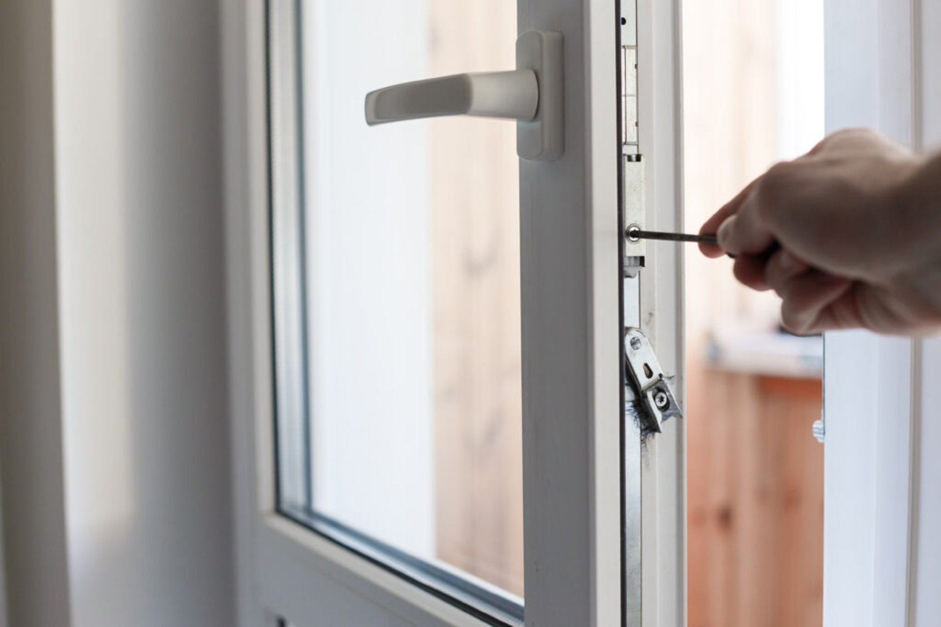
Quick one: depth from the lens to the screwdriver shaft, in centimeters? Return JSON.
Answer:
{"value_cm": 67.2}
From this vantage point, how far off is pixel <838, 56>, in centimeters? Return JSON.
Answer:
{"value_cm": 66.2}
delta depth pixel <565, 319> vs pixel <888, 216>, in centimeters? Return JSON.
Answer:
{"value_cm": 19.7}
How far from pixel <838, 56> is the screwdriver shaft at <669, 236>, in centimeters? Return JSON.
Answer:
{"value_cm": 12.4}
